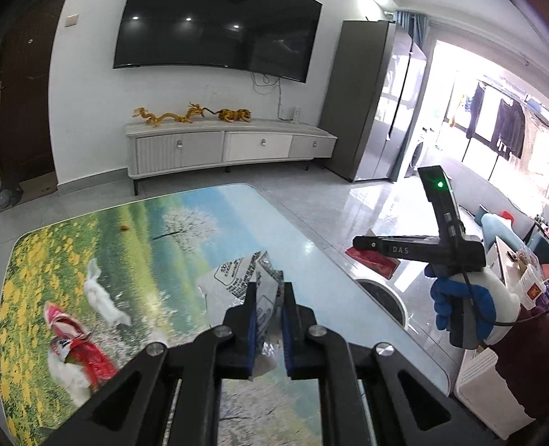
Q: Estimate the real-world distance between point [410, 224] and point [221, 195].
A: about 1.78 m
Q: What's the 3D distance point [129, 336] to point [418, 219]?
A: about 2.28 m
Q: What is the direct line distance between point [372, 218] and point [238, 180]?
A: about 1.05 m
Q: How much distance separates the camera from point [410, 224]?
A: about 1.68 m
Q: What's the distance to point [428, 111] from the camera position?
A: about 2.38 m
Q: Which is farther away in this picture, point [129, 336] or point [238, 180]?
A: point [238, 180]
